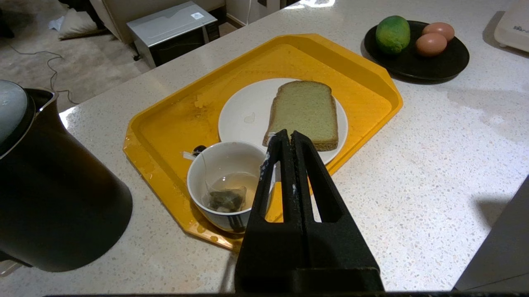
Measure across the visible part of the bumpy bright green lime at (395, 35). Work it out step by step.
Physical size: about 6.3 cm
Edge pixels: (375, 35), (410, 35)
Size in the image = 410 - 375 = 35 px
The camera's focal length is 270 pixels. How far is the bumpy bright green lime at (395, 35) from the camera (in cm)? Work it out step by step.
Distance = focal length * physical size / size in the image = 270 * 6.3 / 35 = 48.6 cm
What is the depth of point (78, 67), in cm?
173.0
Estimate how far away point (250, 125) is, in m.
0.428
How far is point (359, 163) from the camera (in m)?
0.402
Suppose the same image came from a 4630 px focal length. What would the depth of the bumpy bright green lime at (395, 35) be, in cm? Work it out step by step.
Distance = focal length * physical size / size in the image = 4630 * 6.3 / 35 = 833.4 cm
